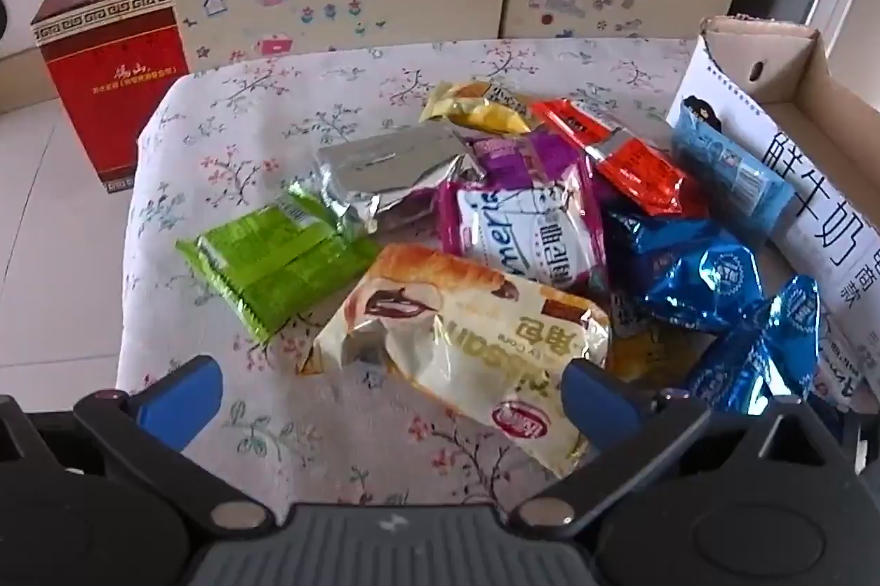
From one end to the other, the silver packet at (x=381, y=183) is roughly 8.3 cm.
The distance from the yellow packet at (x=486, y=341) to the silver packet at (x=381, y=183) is 11.5 cm.
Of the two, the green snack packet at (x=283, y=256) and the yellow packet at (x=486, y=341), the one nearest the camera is the yellow packet.
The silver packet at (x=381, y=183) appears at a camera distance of 26.6 cm.
